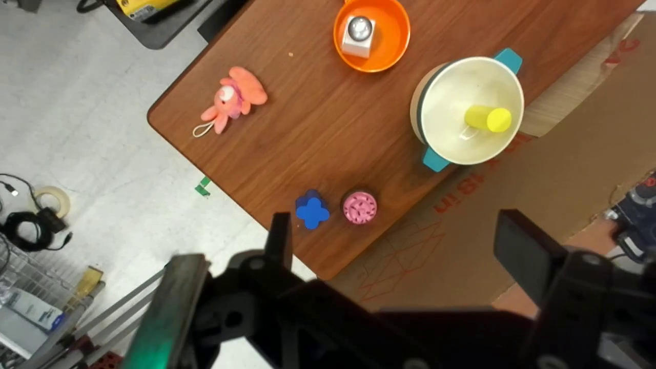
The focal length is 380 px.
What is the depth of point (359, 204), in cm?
47.8
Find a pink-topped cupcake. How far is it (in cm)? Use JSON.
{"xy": [359, 205], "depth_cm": 47.7}
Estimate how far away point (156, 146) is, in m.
1.19
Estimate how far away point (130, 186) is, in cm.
121.5
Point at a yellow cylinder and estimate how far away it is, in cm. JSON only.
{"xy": [488, 118], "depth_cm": 44.0}
